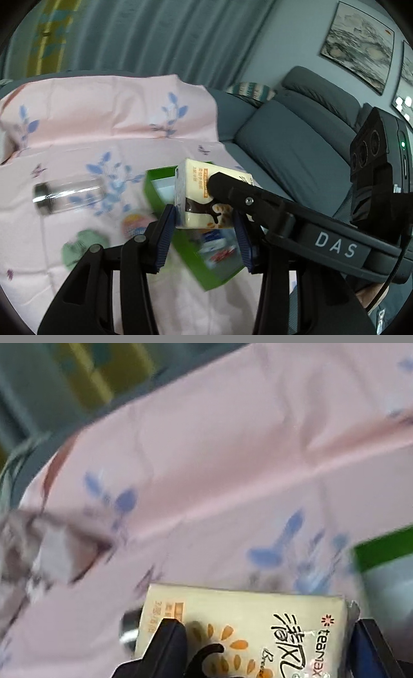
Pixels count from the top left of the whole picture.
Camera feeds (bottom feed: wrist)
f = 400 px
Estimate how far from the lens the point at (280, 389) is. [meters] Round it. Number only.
0.56
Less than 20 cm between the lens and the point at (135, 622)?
no
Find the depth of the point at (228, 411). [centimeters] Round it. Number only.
59
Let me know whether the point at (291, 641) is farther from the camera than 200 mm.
no
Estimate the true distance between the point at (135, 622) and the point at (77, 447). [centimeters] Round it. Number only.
40
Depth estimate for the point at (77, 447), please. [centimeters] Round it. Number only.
70
